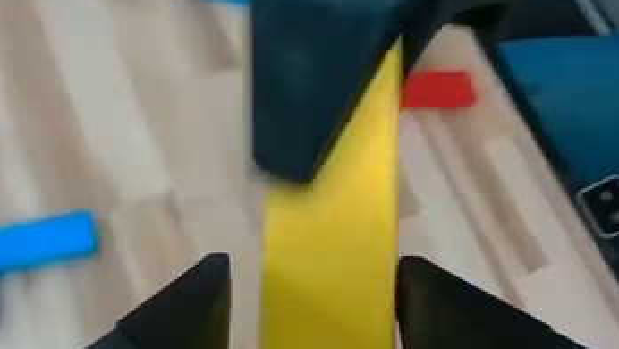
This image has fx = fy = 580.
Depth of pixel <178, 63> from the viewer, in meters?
Roughly 0.42 m.
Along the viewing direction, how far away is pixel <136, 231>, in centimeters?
Depth: 36 cm.
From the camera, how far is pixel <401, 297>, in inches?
Depth: 4 in.
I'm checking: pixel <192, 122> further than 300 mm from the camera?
Yes.
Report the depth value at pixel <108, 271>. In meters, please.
Somewhere near 0.35 m.
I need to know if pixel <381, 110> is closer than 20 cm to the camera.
Yes.
